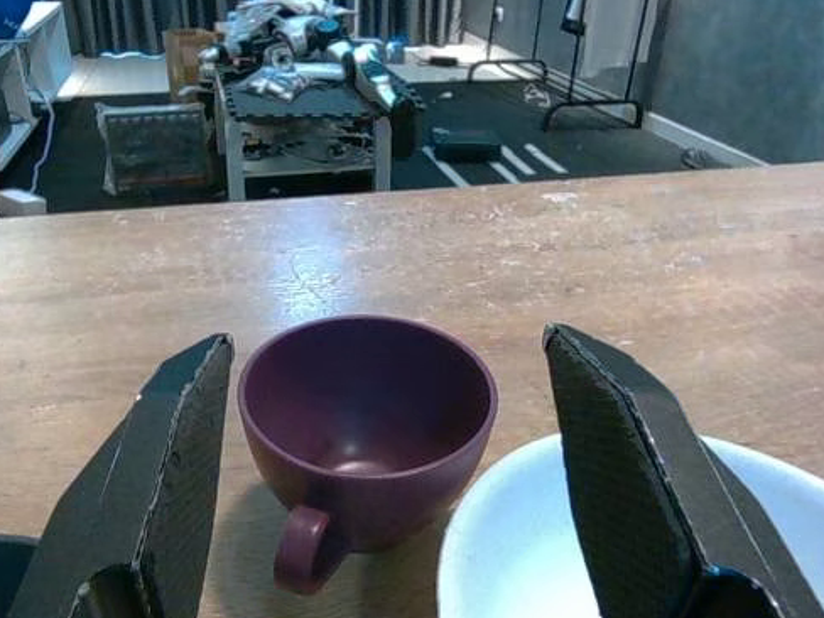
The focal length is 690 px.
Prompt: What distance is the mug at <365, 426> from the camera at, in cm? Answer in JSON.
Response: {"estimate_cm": 30.9}

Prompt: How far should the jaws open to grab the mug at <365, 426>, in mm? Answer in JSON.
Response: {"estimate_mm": 90}

